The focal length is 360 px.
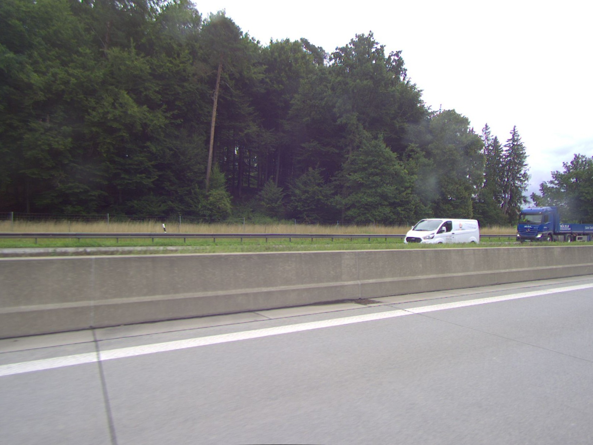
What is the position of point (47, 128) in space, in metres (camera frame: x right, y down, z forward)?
(-26.95, -9.79, 38.59)

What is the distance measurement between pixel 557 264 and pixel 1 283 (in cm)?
1479

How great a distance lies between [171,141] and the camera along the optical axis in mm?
44815

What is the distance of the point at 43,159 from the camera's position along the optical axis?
34980mm

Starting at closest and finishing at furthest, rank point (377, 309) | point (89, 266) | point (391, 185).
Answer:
point (89, 266) → point (377, 309) → point (391, 185)

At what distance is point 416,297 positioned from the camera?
7597 mm

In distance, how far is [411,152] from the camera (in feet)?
184

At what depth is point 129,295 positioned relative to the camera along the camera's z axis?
5.38 metres

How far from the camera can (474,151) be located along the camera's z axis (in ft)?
193

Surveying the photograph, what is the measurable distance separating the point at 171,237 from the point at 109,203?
33.2 m

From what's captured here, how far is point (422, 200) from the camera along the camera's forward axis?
54.9 metres

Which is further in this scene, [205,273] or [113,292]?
[205,273]

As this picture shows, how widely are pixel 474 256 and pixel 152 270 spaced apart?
27.5 feet

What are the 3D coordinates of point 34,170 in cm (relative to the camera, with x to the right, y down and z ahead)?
(-2610, -502, 3541)

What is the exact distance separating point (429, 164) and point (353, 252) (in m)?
53.1

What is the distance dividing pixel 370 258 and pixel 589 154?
3704 inches

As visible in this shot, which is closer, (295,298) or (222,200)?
(295,298)

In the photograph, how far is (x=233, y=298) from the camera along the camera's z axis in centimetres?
619

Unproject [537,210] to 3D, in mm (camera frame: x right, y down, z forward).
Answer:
(23374, -1087, 36393)

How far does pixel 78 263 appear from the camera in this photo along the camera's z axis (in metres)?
5.09

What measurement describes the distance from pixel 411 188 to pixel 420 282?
1838 inches

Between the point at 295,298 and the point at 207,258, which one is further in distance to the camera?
the point at 295,298

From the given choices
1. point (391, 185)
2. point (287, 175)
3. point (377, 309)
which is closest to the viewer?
point (377, 309)
